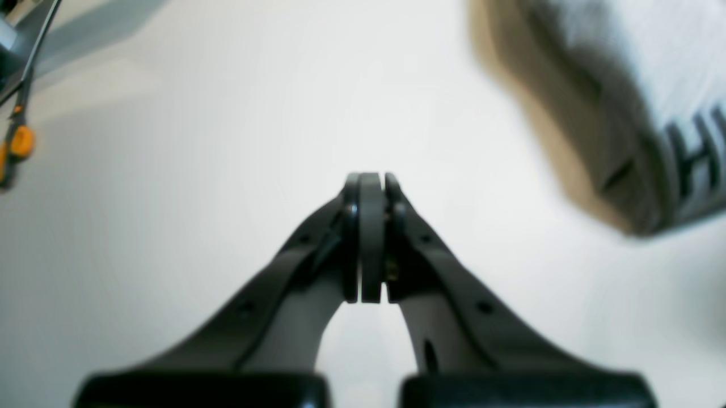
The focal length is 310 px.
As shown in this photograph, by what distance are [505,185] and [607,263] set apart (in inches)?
2.49

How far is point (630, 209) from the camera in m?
0.156

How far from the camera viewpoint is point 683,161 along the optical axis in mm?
129

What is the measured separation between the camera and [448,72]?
21.4 cm

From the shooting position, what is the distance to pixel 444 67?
0.709 ft

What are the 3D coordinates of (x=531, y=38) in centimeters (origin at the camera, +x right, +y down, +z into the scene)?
(10.6, -11.0, 19.9)

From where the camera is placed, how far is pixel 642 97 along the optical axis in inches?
5.37

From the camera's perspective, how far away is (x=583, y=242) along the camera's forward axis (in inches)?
6.28

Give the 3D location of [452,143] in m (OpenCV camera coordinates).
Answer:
(0.054, -0.041, 0.198)

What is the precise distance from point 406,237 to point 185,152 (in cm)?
26.4

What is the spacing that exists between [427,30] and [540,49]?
8.0 cm

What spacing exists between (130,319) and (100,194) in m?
0.136

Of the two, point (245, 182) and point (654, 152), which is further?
point (245, 182)

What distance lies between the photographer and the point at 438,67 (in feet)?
0.714

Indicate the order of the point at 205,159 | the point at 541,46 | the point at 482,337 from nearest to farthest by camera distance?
the point at 482,337 < the point at 541,46 < the point at 205,159

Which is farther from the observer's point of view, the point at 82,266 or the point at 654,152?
the point at 82,266

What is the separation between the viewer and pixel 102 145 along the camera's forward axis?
31.8cm

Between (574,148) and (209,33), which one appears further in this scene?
(209,33)

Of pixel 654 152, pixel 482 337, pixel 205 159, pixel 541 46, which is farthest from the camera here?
pixel 205 159

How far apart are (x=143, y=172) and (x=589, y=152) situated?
13.94 inches

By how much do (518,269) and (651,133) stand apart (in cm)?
8.6

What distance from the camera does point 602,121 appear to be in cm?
16.9

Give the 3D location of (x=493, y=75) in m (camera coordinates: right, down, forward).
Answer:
(0.082, -0.087, 0.202)
